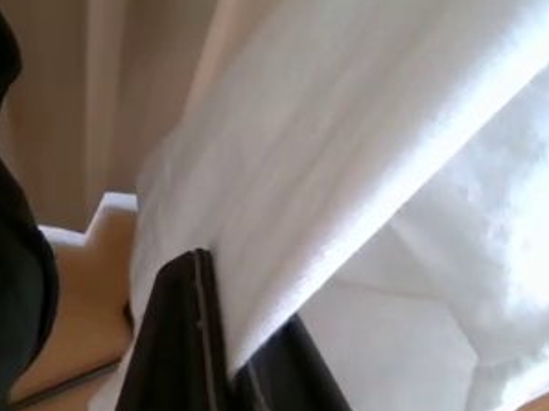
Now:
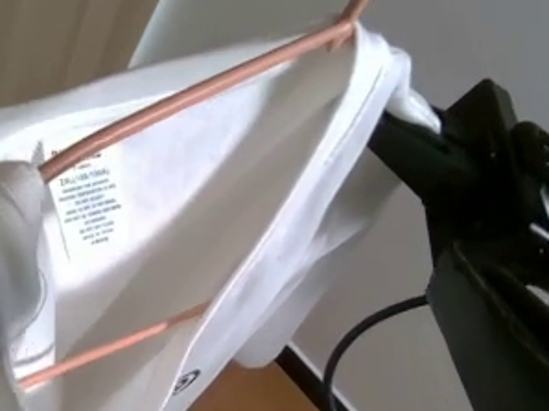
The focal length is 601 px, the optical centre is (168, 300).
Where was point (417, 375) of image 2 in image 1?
out of view
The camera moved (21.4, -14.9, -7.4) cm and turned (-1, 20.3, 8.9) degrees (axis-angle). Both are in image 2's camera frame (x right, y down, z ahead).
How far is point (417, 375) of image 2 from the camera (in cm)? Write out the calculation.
In image 1: out of view, so can't triangulate
Estimated depth ≈ 146.4 cm
